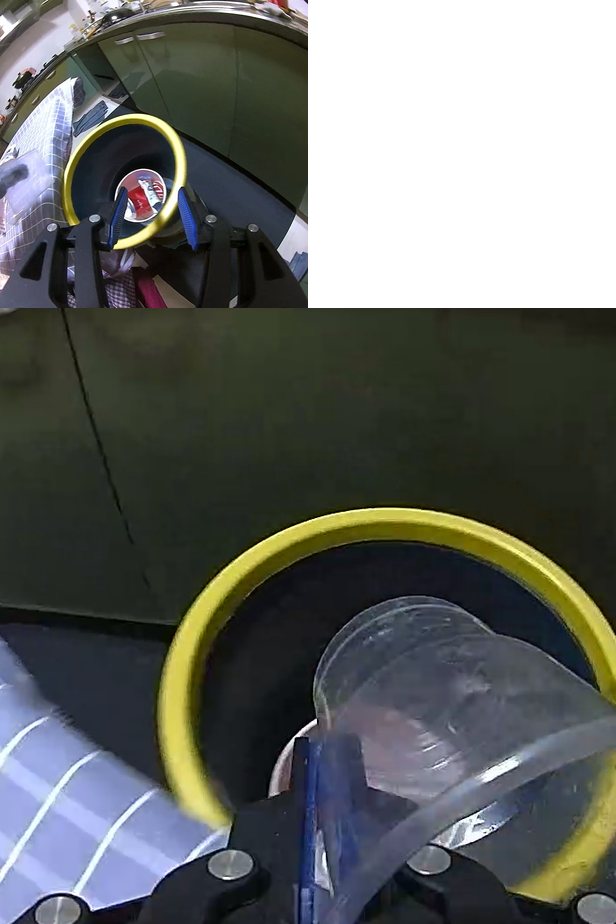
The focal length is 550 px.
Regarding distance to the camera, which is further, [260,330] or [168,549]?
[168,549]

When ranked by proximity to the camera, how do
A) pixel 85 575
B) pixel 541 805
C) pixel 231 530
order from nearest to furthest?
pixel 541 805 < pixel 231 530 < pixel 85 575

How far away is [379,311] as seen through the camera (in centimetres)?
47.6

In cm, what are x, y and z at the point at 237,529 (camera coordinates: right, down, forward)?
(-9.9, -12.1, 76.4)

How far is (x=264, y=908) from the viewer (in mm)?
72

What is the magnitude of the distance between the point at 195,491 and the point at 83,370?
0.23 meters

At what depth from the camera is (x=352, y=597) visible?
0.34m

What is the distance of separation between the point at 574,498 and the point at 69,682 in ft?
3.07

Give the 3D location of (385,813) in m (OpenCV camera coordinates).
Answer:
(0.012, 0.030, 0.080)

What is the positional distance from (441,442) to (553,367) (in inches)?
6.33

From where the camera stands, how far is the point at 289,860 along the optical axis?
82 mm

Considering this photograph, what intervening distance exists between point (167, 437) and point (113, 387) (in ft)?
0.32

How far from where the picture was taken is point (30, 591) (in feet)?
3.21

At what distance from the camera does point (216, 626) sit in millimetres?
280

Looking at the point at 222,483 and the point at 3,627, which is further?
the point at 3,627

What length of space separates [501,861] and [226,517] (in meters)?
0.67

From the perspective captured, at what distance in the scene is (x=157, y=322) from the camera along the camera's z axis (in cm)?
51.0

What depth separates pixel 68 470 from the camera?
27.73 inches

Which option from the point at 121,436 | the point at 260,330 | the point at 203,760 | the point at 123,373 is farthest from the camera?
the point at 121,436

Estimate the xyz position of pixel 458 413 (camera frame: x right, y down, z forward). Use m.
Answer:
(0.166, -0.224, 0.559)

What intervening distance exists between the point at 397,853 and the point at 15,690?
0.19 m

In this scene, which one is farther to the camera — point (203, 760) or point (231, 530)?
point (231, 530)

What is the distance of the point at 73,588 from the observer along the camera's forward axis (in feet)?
3.11
